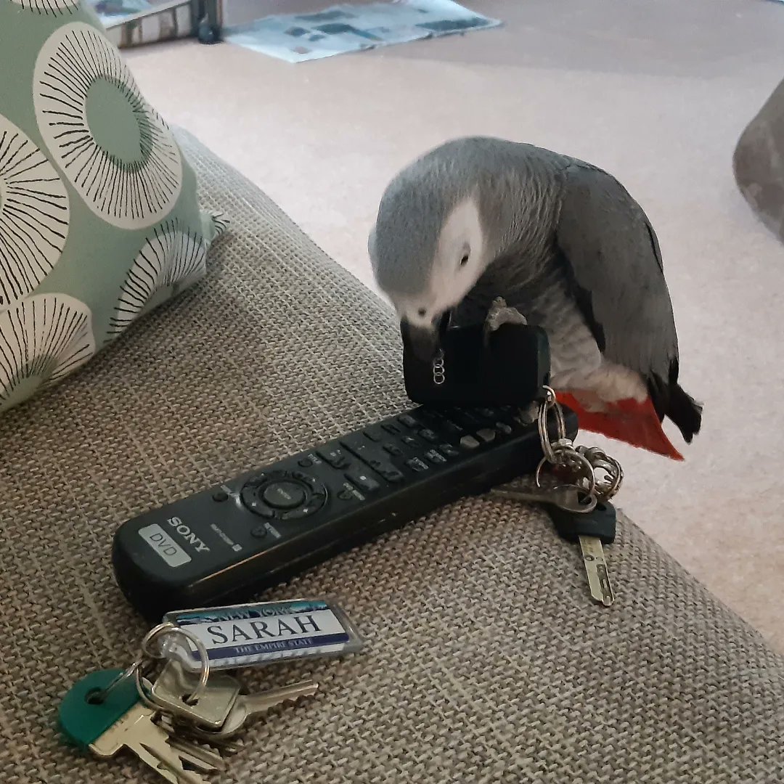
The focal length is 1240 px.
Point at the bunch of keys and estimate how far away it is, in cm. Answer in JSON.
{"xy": [576, 496], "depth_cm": 53.0}
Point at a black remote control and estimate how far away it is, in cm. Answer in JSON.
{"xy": [319, 507], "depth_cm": 49.6}
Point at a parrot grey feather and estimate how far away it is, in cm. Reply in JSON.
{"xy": [541, 262], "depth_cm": 72.7}
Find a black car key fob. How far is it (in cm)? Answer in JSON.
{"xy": [480, 366], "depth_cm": 57.1}
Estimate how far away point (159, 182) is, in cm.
59.1
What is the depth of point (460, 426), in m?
0.55
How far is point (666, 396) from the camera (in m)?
0.84
